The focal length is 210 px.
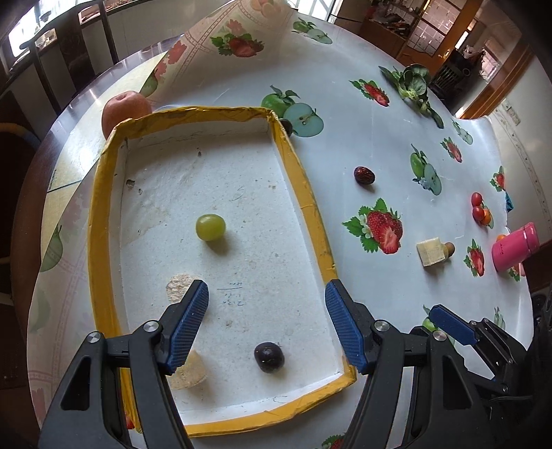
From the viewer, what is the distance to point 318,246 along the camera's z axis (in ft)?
0.61

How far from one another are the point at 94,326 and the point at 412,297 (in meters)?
0.35

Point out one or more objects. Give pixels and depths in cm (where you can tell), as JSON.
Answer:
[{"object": "green grape", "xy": [211, 227], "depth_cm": 18.1}, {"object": "yellow-rimmed white tray", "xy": [305, 194], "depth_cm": 19.4}, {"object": "red date", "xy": [364, 175], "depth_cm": 24.8}, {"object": "pink cup", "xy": [515, 246]}, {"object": "apple", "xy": [126, 112], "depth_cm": 17.1}, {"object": "dark grape", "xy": [269, 357], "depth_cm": 14.4}]

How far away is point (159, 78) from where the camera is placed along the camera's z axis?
227mm

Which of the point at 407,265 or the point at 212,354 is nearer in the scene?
the point at 212,354

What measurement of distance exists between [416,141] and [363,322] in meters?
0.39

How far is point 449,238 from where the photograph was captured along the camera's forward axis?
0.27 m

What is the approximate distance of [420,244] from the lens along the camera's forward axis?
0.24 m

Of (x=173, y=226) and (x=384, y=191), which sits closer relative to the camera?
(x=173, y=226)

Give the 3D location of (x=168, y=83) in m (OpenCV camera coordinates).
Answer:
(-0.158, -0.213, 0.240)

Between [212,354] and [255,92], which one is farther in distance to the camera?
[255,92]

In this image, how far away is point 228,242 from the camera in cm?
19.5

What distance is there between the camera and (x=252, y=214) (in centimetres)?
21.1

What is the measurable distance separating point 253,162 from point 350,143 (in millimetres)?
146

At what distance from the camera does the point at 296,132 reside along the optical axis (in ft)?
0.88

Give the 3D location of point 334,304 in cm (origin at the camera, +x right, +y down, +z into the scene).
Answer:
(2.9, 3.9, 9.7)

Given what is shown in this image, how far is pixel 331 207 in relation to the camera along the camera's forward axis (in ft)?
0.78

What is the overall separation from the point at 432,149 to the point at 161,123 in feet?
1.53
